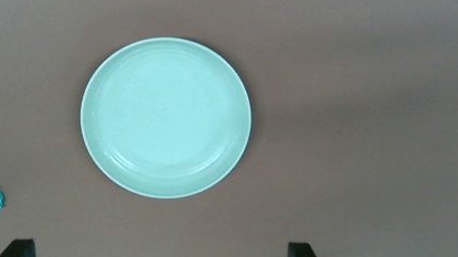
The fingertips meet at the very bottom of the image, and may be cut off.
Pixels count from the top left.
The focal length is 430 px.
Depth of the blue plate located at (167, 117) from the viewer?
~52.0 centimetres.

